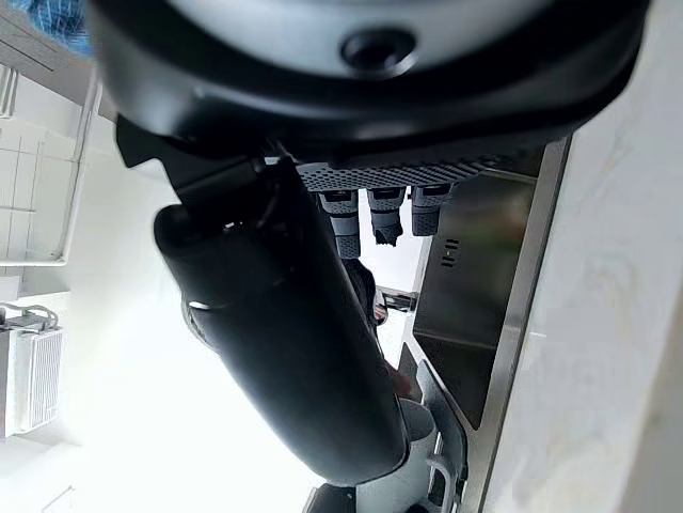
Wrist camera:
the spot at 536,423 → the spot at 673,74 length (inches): 6.8
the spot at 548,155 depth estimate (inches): 9.0
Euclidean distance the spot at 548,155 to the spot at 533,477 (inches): 8.0
